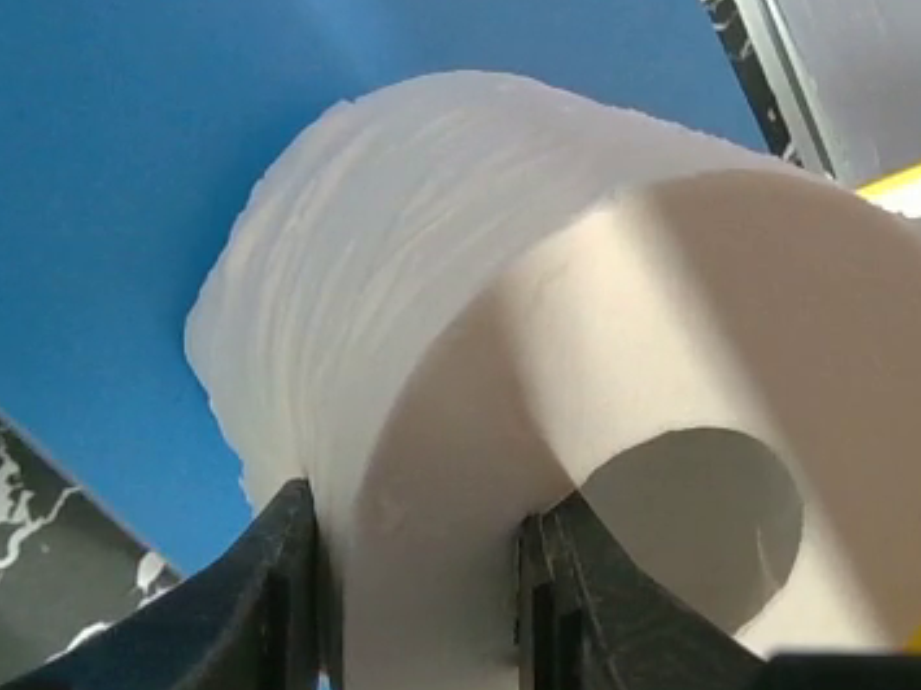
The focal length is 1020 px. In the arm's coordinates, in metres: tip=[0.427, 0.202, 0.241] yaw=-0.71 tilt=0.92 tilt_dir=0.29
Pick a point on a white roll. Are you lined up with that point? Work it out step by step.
White roll: at (618, 325)
Spot straight below the gripper: (221, 419)
Gap right in the picture ≈ 0.003 m
Gap up in the picture ≈ 0.027 m
Picture right, in the arm's axes = (cos(yaw), sin(yaw)) = (cos(-0.71), sin(-0.71)) = (0.758, -0.652)
Picture up, in the arm's axes = (-sin(yaw), cos(yaw)) = (0.652, 0.758)
Move = gap right * picture right + gap up * picture up = 0.003 * (0.758, -0.652) + 0.027 * (0.652, 0.758) = (0.020, 0.019) m
Goal = tip + move = (0.427, 0.202) + (0.020, 0.019) = (0.447, 0.221) m
Distance to move = sqrt(0.020^2 + 0.019^2) = 0.028 m
Lined up (within 0.02 m)? 0.028 >= 0.02, so no
